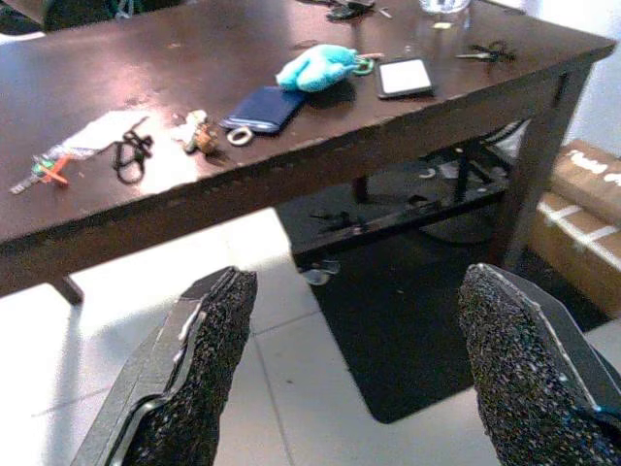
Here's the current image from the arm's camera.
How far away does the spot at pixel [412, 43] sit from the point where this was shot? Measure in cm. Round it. The camera is 58cm from the spot at pixel [412, 43].
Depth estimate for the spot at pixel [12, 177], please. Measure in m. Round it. Maybe 0.41m.
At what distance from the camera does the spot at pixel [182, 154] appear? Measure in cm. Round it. I'd say 41cm.
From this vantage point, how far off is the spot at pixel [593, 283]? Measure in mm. Approximately 941mm.
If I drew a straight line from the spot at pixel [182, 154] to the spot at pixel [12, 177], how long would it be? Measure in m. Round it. It's about 0.18m.
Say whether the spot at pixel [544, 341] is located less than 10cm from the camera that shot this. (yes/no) yes
